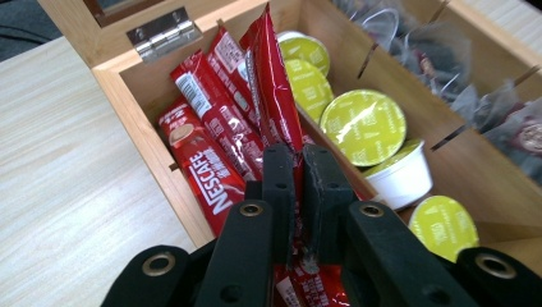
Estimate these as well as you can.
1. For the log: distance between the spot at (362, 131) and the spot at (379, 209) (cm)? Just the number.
11.4
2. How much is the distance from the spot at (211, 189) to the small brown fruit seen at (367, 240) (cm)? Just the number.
Not in this picture.
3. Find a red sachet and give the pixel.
(271, 96)
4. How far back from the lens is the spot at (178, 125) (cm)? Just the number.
15.4
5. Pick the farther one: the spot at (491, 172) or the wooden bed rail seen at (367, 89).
No wooden bed rail visible.
